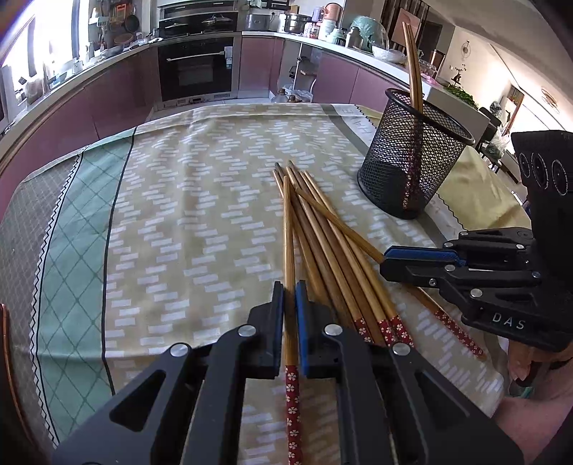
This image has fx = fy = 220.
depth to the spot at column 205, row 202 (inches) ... 6.6
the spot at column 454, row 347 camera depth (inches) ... 4.6
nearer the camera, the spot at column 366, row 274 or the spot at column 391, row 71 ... spot at column 366, row 274
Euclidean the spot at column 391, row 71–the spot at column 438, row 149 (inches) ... 30.6
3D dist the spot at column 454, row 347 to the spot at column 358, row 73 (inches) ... 42.8
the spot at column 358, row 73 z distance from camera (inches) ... 31.2
